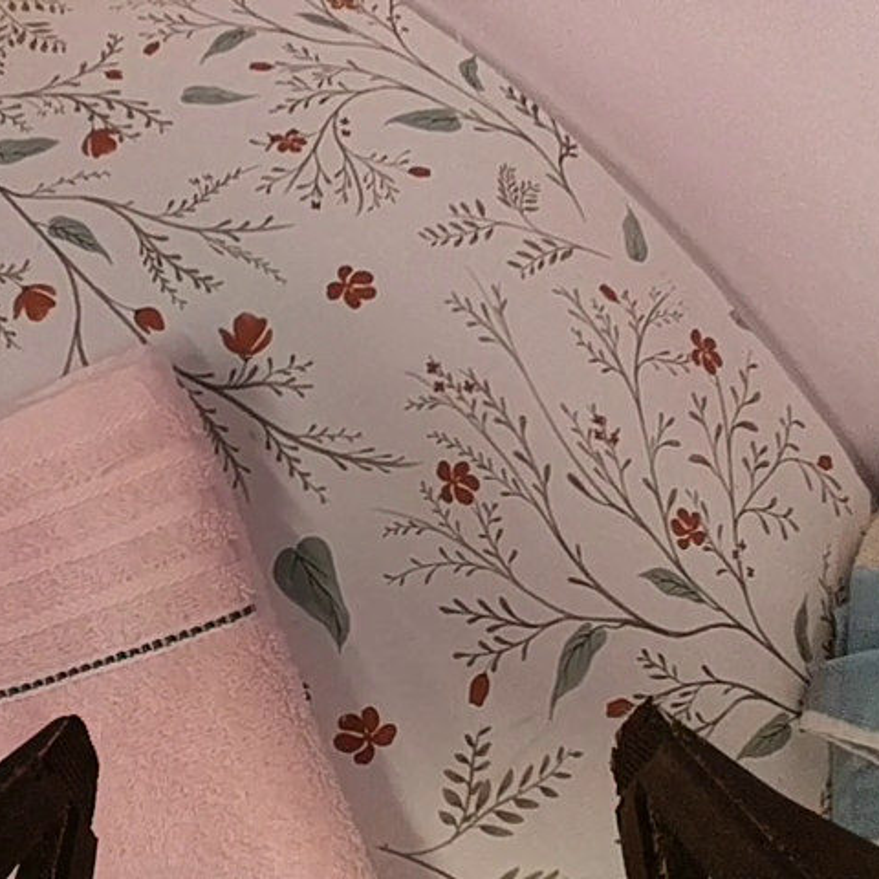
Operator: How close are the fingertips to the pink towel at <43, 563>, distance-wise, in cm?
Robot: 10.7
